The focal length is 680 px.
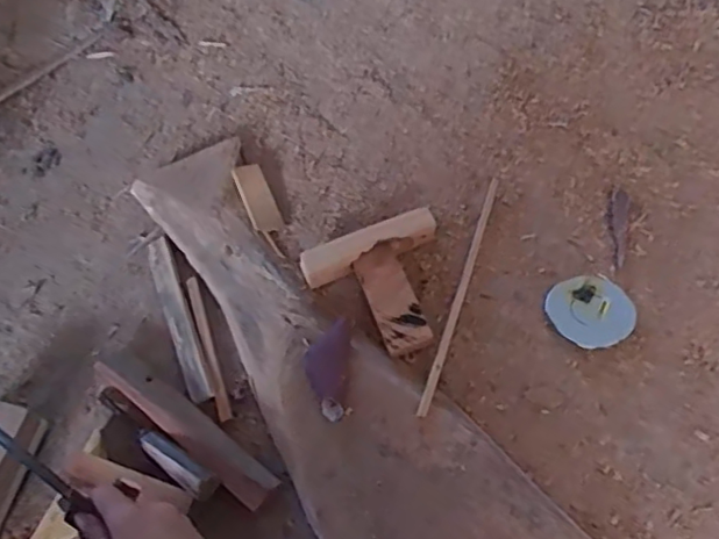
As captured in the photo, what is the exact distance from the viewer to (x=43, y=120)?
1.206 meters

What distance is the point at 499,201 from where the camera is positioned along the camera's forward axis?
1002 mm

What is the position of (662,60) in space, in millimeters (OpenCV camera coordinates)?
(498, -343, 1114)

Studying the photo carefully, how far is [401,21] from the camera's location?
1.222 metres

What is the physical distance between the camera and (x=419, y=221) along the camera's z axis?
3.107ft

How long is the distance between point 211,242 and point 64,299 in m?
0.234

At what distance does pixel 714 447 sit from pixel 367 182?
23.00 inches

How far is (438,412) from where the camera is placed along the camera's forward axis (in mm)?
817

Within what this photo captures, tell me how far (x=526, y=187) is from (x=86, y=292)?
67.2cm

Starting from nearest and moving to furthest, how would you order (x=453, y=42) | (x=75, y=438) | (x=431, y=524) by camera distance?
(x=431, y=524) → (x=75, y=438) → (x=453, y=42)

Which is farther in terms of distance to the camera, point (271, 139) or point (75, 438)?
point (271, 139)

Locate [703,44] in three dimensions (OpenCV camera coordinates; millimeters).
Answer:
(573, -375, 1129)

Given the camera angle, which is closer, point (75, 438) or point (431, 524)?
point (431, 524)

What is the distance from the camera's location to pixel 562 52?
1.147m

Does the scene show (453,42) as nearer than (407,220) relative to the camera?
No

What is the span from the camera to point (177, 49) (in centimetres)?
127.0

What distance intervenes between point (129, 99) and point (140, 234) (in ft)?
1.021

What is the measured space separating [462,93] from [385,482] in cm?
65.2

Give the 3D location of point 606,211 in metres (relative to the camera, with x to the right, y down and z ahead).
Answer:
(0.358, -0.083, 0.983)

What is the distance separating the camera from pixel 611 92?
3.571ft

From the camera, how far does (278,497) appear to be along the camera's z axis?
805 mm

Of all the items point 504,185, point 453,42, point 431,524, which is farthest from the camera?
point 453,42

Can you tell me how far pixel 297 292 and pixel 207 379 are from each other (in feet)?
0.545
